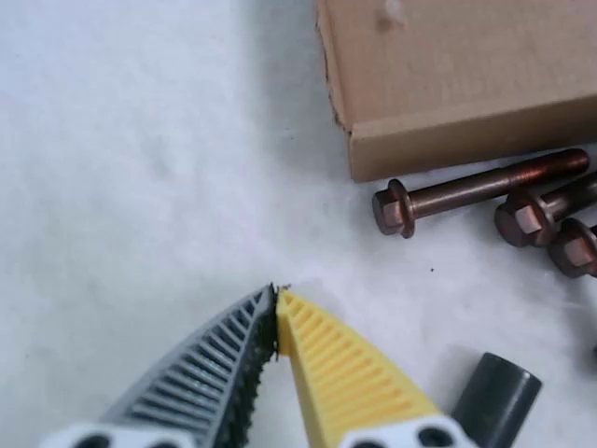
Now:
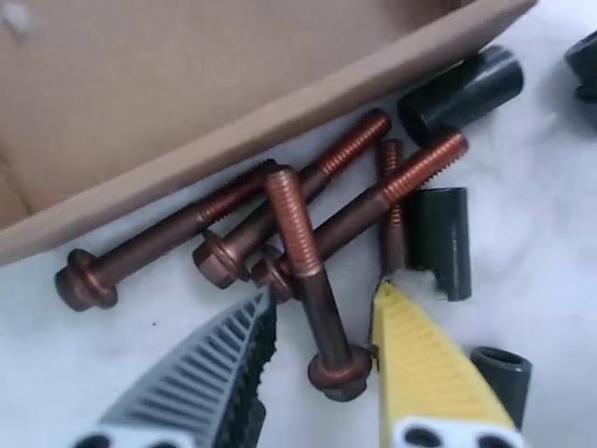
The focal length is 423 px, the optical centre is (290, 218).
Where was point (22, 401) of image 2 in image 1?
hidden
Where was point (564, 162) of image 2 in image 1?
out of view
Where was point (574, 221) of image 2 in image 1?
out of view
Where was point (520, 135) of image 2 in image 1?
out of view
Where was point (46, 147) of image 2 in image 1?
[368, 105]
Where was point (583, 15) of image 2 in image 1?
out of view
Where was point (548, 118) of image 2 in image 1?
out of view
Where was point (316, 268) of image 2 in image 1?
out of view
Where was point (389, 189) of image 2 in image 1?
out of view
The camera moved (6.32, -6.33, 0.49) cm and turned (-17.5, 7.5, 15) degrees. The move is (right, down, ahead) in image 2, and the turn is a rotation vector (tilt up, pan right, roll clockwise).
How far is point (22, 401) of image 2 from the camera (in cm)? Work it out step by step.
Match in image 1: hidden, so can't triangulate
Estimated depth ≈ 13.8 cm
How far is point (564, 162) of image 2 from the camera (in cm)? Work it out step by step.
Match in image 1: out of view, so can't triangulate
Estimated depth ≈ 13.0 cm
